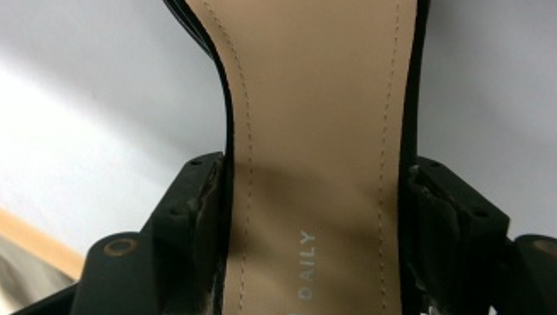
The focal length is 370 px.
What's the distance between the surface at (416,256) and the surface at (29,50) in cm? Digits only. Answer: 17.6
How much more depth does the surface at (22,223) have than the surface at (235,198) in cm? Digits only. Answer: 9.7
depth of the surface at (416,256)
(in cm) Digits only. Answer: 8.6
